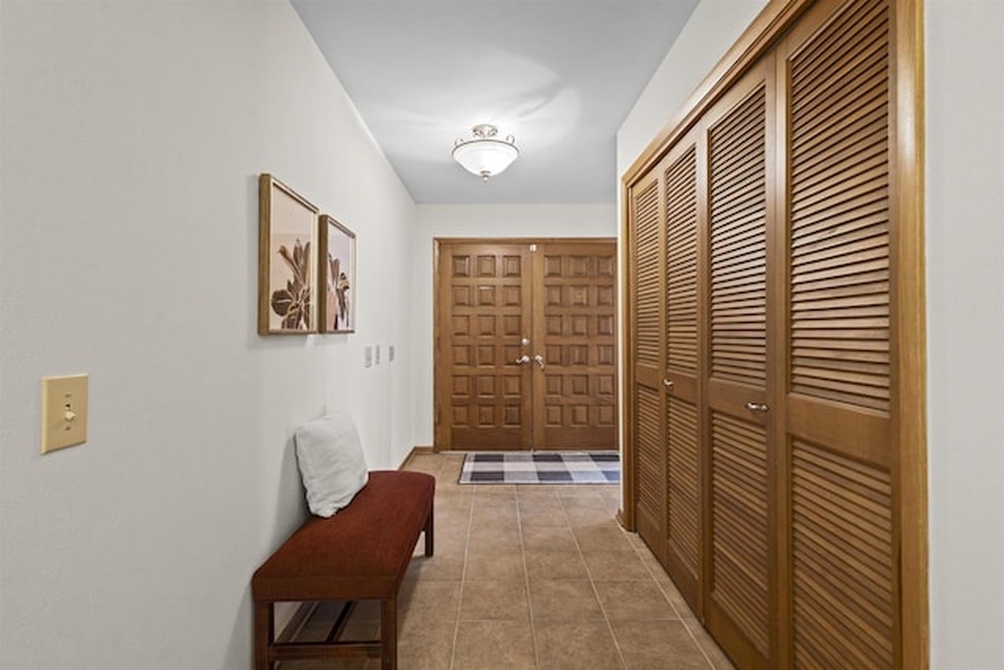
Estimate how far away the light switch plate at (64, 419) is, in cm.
90.0
